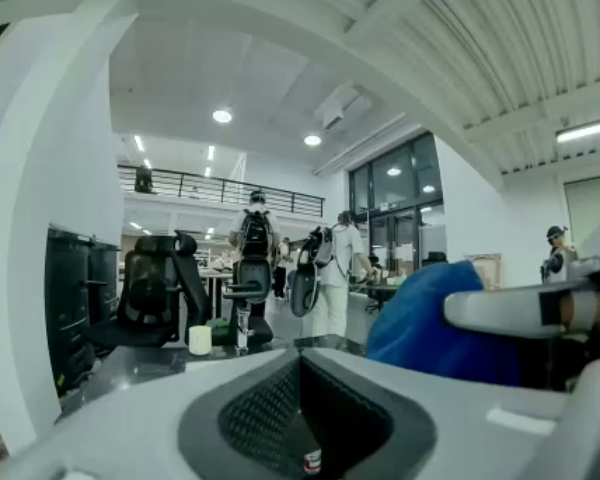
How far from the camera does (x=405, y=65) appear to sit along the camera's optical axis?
1471mm

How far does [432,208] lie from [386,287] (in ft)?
12.504

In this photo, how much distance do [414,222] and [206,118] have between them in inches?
251.92

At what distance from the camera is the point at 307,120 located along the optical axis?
588.6 cm

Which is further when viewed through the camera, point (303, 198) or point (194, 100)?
point (303, 198)

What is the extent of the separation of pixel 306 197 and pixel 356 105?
3.551 m

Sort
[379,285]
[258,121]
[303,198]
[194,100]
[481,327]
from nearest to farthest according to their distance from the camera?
[481,327], [379,285], [194,100], [258,121], [303,198]

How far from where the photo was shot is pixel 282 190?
728.2 centimetres

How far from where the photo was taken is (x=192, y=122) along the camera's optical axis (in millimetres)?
5362

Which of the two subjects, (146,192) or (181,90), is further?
(146,192)

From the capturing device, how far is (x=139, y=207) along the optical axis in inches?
194.43

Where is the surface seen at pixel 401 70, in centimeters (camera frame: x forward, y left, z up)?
(146.1, -87.2, 147.3)

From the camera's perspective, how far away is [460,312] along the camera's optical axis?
11.4cm

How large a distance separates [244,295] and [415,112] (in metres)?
2.188

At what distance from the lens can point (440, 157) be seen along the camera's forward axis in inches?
165.37

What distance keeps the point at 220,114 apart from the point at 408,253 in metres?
6.322

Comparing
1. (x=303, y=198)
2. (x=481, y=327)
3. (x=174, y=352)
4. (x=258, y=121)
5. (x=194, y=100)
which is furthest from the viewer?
(x=303, y=198)

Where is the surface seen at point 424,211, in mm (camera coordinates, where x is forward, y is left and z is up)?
(5028, -3214, 770)

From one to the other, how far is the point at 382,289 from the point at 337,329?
2.168ft

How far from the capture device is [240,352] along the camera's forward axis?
0.753m

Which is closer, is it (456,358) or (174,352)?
(456,358)

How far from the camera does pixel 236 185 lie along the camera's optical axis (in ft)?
21.722

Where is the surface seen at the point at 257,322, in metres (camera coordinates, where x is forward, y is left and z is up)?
(1.565, 0.335, -0.641)
